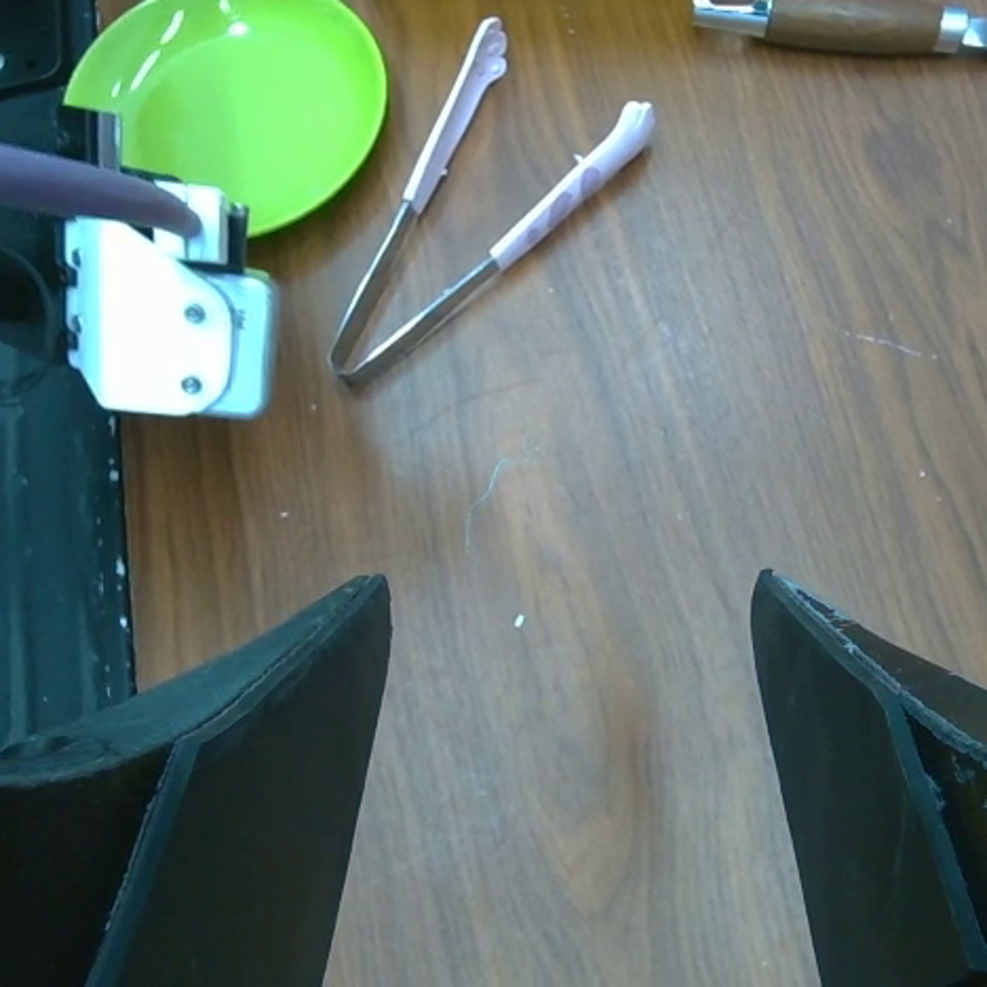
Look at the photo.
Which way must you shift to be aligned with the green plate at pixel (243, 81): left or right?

Left

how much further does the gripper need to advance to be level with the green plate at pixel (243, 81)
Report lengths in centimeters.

33.0 cm

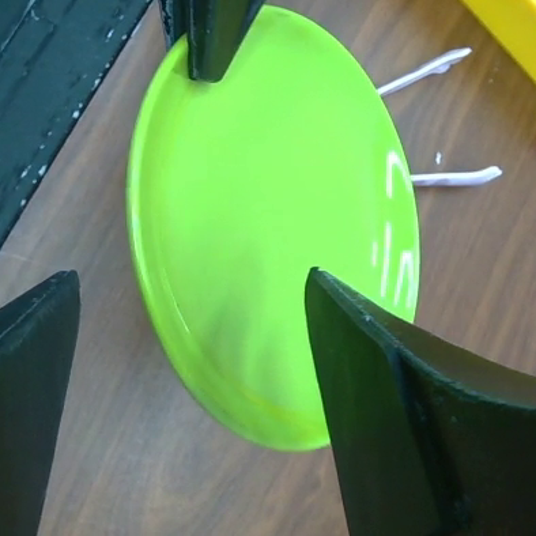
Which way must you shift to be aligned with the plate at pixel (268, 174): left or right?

Right

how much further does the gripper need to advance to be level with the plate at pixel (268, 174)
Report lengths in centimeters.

4.9 cm

